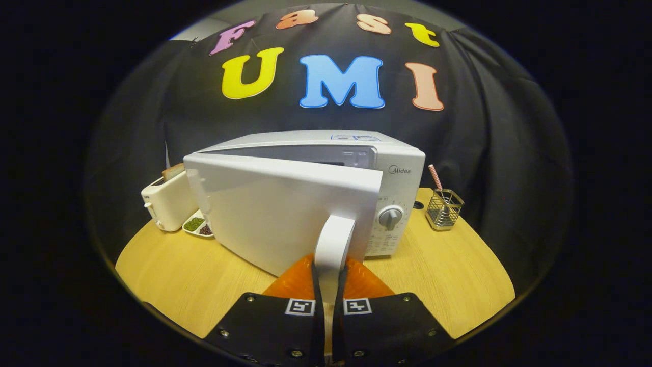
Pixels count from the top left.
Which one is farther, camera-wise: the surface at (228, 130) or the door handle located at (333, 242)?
surface at (228, 130)
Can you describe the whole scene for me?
A white microwave with its door partly open sits on a light wooden table, with a small white toaster and a little dish on one side and a metal mesh basket on the other. Behind it hangs a black curtain decorated with colourful letters. The two orange-tipped fingers of a gripper reach in from the bottom of the view.
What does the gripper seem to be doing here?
It seems to be opening or closing the microwave door by its handle.
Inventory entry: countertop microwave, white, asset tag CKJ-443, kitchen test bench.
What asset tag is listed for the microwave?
Asset tag CKJ-443
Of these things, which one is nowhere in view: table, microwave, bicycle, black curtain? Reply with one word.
Bicycle
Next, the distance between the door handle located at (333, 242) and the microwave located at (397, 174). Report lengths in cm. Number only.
15
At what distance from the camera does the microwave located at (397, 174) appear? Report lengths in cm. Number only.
21
